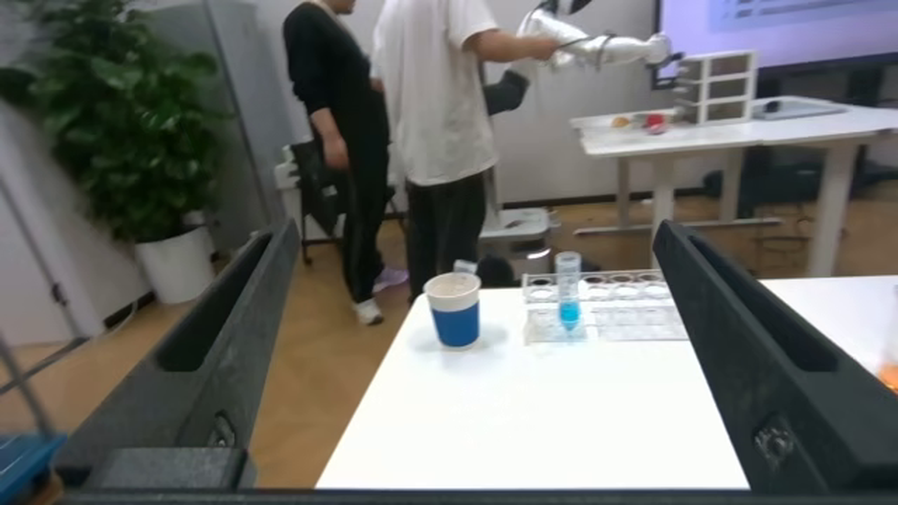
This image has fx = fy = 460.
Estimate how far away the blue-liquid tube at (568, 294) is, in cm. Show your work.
Physical span ≈ 10.6 cm
Edges: (568, 253), (568, 330)
Span in pixels = 330 − 253 = 77 px
Depth = focal length × physical span / span in pixels = 460 × 10.6 / 77 = 63.3 cm
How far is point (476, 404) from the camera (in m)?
0.534
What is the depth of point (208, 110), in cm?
296.9
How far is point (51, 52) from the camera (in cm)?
230.3
